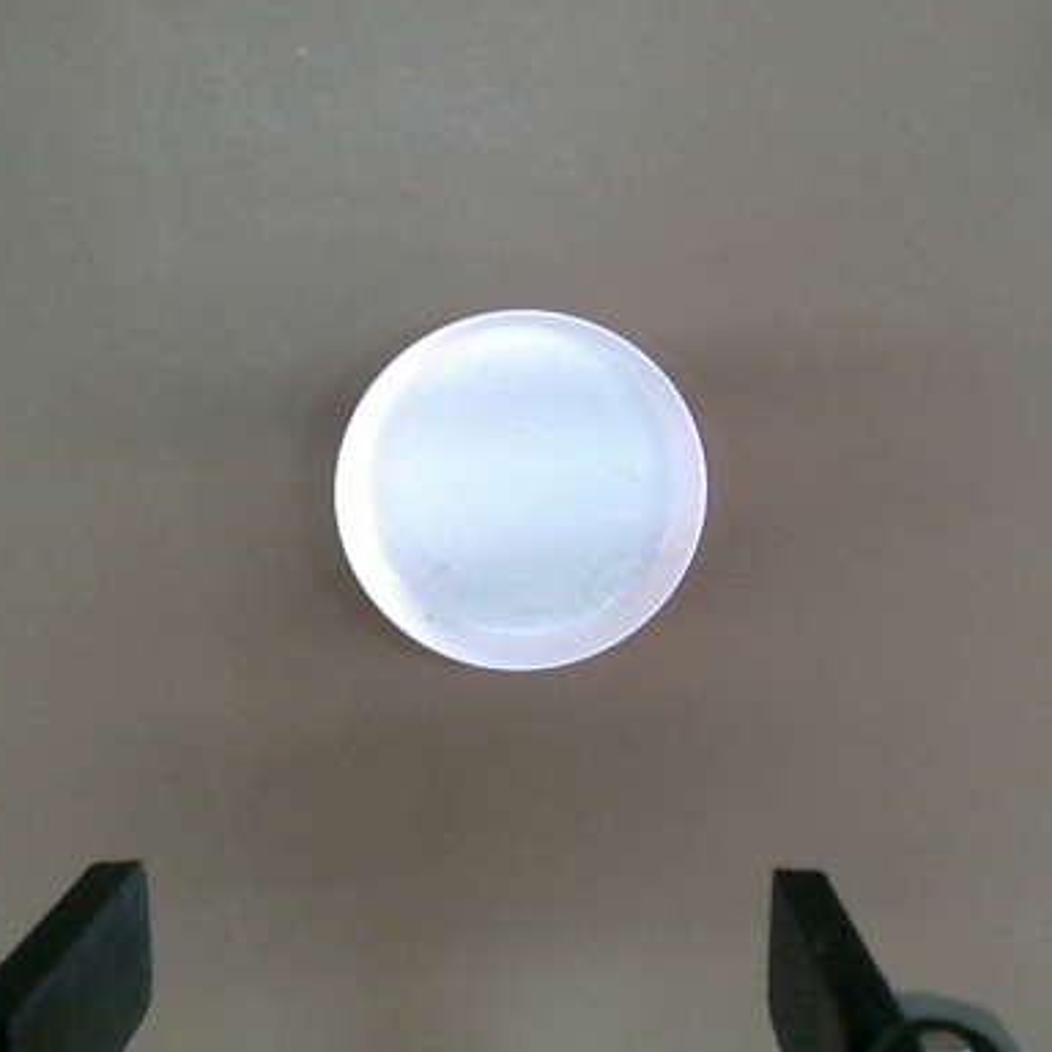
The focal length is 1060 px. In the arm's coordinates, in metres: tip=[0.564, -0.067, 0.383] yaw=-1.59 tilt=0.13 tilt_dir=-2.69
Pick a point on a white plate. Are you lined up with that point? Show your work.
White plate: pixel (521, 478)
Where the gripper would land: (463, 451)
Gap right in the image ≈ 0.029 m
Gap up in the image ≈ -0.014 m
Image right, in the arm's axes = (cos(yaw), sin(yaw)) = (cos(-1.59), sin(-1.59)) = (-0.019, -1.000)
Image up, in the arm's axes = (-sin(yaw), cos(yaw)) = (1.000, -0.019)
Move = gap right · image right + gap up · image up = 0.029 · (-0.019, -1.000) + (-0.014) · (1.000, -0.019) = (-0.015, -0.029) m
New position = tip + move = (0.564, -0.067) + (-0.015, -0.029) = (0.549, -0.096) m
Distance to move = √((-0.015)² + (-0.029)²) = 0.033 m
Lined up (within 0.02 m)? 0.033 ≥ 0.02, so no
